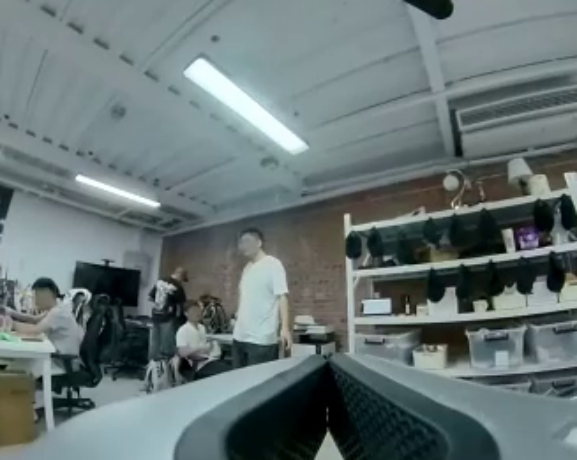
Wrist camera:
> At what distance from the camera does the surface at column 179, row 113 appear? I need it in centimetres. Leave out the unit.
227.4
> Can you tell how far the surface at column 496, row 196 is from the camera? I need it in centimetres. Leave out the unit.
229.1
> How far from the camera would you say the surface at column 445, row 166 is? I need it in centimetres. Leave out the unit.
260.7
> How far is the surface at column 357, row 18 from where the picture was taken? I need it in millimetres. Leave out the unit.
1456
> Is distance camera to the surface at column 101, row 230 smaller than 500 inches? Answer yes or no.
Yes
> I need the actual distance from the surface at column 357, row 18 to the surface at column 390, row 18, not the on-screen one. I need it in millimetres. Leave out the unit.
230
